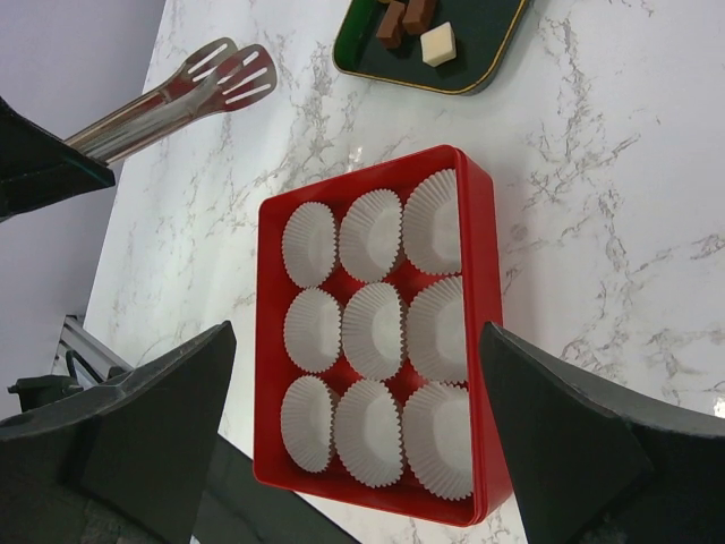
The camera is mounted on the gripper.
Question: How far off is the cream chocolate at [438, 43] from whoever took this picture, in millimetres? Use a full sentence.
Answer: The cream chocolate at [438, 43] sits 369 millimetres from the camera.

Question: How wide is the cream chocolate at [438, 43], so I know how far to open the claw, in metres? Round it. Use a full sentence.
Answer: A gripper closing on the cream chocolate at [438, 43] needs an opening of about 0.03 metres.

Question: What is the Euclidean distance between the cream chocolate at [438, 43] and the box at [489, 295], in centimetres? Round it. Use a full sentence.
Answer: Taking depth into account, the cream chocolate at [438, 43] and the box at [489, 295] are 22 centimetres apart.

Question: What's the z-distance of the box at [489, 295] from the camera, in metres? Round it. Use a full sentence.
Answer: The camera is separated from the box at [489, 295] by 0.31 metres.

